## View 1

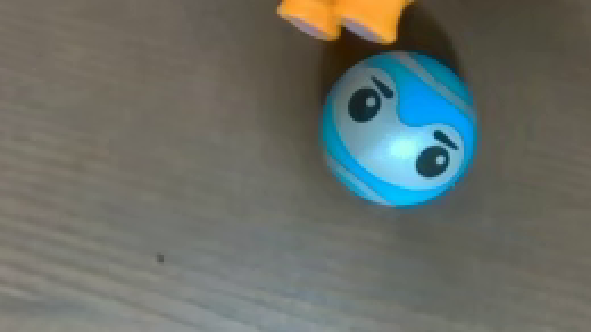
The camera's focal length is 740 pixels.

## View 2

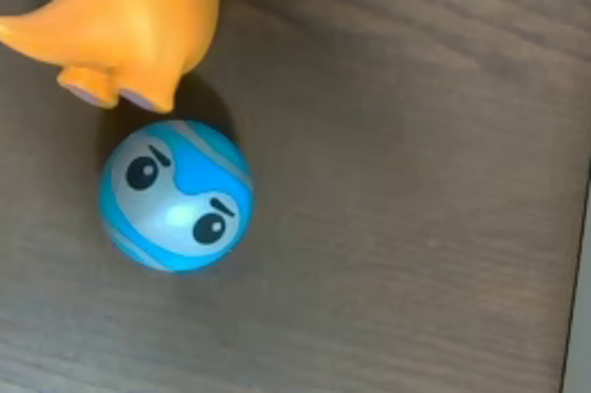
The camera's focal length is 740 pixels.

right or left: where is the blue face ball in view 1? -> right
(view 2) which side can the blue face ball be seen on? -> left
